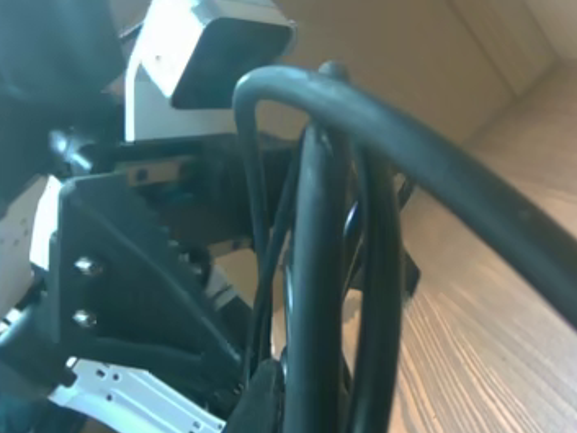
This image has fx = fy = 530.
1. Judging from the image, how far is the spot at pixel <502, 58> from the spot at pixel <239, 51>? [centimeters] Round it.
97
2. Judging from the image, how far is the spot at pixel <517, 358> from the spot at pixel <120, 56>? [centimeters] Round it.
54
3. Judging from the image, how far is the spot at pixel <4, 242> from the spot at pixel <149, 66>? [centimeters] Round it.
23
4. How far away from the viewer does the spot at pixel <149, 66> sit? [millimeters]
197
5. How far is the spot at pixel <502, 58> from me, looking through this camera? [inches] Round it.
40
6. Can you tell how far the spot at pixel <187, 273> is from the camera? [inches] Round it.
6
